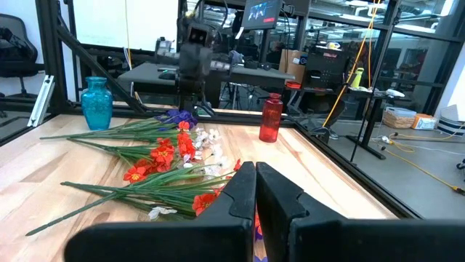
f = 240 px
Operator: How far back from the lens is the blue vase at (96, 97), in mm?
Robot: 562 mm
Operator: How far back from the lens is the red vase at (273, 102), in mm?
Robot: 629 mm
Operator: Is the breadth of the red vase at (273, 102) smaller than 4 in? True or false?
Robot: True
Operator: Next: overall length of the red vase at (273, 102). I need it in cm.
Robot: 13.5 cm
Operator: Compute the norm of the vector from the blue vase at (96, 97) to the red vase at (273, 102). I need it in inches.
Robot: 17.4 in
